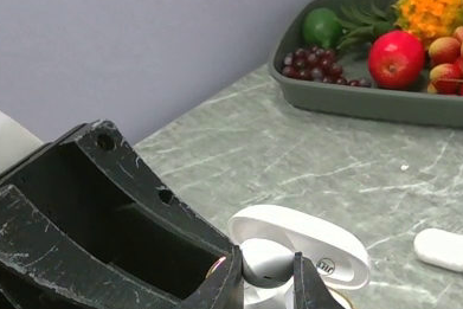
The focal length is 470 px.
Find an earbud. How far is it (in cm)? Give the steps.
Location: (269, 261)
Opposite edges: (243, 263), (293, 263)
Size in the image = 293 - 243 = 50 px
Real size ≈ 1.5 cm
Distance from the camera = focal length * real size / size in the image = 470 * 1.5 / 50 = 14.1 cm
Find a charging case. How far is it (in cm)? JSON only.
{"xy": [338, 253], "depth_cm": 15.9}
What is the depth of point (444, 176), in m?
0.573
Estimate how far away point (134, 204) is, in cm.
18.3
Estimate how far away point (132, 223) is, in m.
0.189
